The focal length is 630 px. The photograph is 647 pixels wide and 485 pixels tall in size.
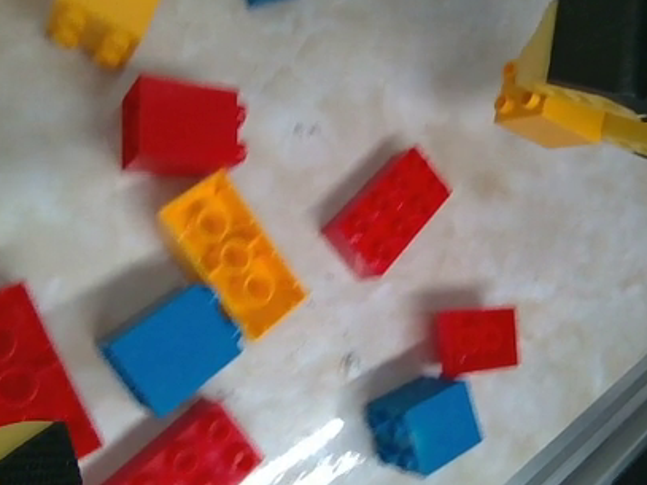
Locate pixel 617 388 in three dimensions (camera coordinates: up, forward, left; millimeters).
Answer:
(-94, 388, -188)

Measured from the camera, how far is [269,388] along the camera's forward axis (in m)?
0.28

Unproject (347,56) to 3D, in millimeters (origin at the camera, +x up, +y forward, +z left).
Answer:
(94, 315, -12)

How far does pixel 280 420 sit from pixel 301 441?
0.55 inches

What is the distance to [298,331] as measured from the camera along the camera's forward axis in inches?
11.30

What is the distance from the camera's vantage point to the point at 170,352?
22.8 centimetres

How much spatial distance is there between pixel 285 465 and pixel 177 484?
0.186ft

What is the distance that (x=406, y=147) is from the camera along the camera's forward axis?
12.85 inches

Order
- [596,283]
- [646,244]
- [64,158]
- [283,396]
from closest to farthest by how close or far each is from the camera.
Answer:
[64,158]
[283,396]
[596,283]
[646,244]

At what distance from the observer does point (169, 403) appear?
226mm

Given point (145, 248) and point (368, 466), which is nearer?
point (145, 248)

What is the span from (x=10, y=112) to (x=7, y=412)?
4.28 inches

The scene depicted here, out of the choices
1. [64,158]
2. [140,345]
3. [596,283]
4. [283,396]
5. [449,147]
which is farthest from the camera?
[596,283]

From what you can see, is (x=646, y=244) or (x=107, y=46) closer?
(x=107, y=46)

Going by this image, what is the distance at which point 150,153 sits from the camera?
9.15 inches

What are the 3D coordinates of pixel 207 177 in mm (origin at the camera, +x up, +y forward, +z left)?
(28, 269, 49)

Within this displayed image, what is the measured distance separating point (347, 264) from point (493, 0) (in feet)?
0.64

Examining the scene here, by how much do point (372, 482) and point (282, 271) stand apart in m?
0.12

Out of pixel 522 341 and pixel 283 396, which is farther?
pixel 522 341

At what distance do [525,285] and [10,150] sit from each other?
26.8 centimetres

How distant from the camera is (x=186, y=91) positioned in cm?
24.1

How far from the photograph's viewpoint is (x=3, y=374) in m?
0.21

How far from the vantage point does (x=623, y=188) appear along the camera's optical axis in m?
0.41
